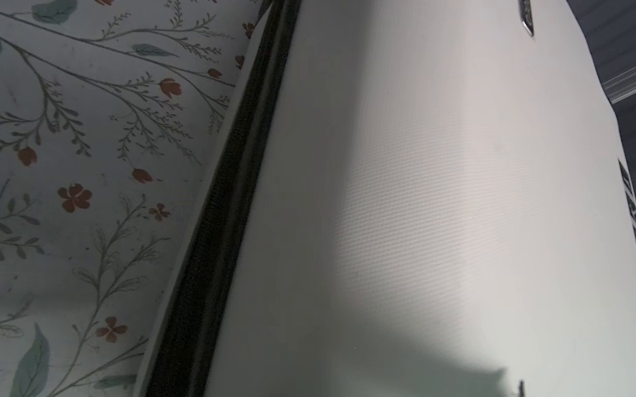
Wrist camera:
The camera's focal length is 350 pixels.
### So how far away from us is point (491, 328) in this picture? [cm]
~8.7 cm

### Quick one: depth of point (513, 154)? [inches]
~4.5 in

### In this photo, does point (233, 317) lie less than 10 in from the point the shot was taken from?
yes

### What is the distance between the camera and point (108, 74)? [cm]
~28.6 cm

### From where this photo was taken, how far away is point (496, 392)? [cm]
~8.4 cm

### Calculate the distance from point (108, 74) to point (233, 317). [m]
~0.239 m

